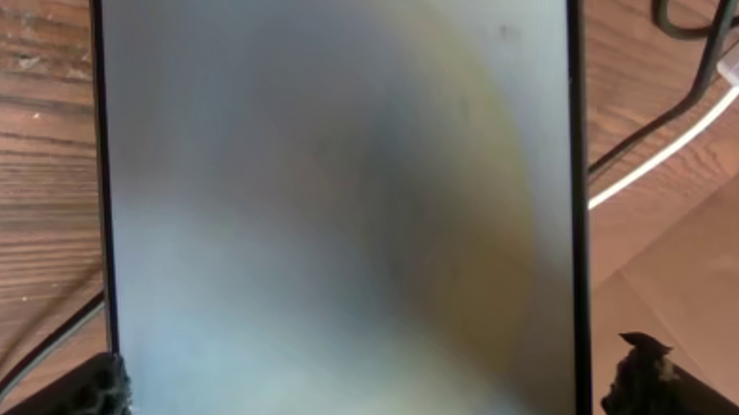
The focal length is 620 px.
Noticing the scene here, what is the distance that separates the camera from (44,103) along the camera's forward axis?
0.13 meters

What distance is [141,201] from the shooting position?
0.296ft

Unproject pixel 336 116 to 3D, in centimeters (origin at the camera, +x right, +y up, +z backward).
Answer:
(-0.5, 1.2, -8.3)

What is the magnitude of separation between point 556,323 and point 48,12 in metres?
0.11

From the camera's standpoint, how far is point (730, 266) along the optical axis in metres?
0.76

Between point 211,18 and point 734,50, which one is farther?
point 734,50

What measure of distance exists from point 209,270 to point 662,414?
0.216 feet

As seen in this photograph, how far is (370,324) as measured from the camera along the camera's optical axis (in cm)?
9.0

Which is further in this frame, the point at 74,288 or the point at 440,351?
the point at 74,288

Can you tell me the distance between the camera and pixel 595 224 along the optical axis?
0.53 metres

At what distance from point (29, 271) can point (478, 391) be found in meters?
0.14

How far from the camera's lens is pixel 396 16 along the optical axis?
8.0cm

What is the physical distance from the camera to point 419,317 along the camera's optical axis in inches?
3.50

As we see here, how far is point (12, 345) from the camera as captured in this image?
0.20 m

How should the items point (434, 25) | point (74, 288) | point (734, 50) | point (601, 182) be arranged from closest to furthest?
point (434, 25) < point (74, 288) < point (734, 50) < point (601, 182)

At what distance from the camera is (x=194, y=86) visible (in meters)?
0.09

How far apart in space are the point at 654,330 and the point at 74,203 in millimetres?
810

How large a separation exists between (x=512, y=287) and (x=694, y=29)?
0.27 meters

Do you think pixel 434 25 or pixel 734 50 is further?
pixel 734 50

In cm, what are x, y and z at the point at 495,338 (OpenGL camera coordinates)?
(1.8, -1.8, -8.9)

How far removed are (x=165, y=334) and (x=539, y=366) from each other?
55 mm

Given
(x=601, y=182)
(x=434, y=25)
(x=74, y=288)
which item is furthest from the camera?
(x=601, y=182)

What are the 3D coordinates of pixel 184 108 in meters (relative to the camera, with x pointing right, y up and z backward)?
(-0.026, 0.014, -0.086)
